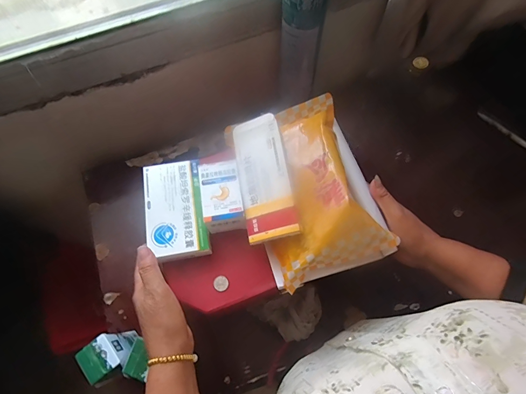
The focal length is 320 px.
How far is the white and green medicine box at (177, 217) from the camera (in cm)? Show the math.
Edge pixels: (166, 163), (180, 258)
True size ≈ 12.8 cm
Apparent size = √((180 - 166)² + (258 - 163)²) = 96 px
Depth = focal length × true size / apparent size = 320 × 12.8 / 96 = 42.7 cm
